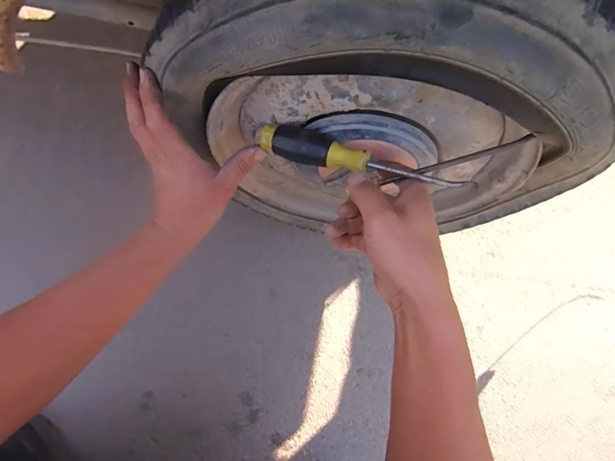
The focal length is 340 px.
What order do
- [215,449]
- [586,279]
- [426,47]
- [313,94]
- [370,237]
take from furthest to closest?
[586,279] → [215,449] → [313,94] → [370,237] → [426,47]

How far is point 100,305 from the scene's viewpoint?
30.1cm

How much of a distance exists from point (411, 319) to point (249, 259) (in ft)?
1.386

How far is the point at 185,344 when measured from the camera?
58.7cm

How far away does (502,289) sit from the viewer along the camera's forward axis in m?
0.624

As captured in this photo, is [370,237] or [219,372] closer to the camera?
[370,237]

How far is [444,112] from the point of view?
0.949ft

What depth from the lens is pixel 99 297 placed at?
30.3cm

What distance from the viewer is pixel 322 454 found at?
0.552 meters

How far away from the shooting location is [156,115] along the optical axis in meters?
0.281

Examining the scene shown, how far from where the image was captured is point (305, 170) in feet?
1.288

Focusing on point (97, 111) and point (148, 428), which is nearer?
point (148, 428)

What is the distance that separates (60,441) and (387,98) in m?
0.684

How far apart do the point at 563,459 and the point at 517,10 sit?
26.48 inches

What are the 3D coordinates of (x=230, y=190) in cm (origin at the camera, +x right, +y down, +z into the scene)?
(-7.5, -4.0, 33.6)

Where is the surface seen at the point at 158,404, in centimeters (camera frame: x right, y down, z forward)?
(-24.6, 28.7, 56.4)

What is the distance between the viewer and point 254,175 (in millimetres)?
460

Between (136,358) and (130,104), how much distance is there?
0.455m

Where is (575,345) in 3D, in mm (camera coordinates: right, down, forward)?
(464, 199, 593)

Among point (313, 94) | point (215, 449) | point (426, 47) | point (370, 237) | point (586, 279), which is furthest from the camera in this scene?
point (586, 279)

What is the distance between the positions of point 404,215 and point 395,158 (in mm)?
87

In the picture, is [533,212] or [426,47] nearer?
[426,47]

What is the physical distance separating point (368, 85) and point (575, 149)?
0.530ft
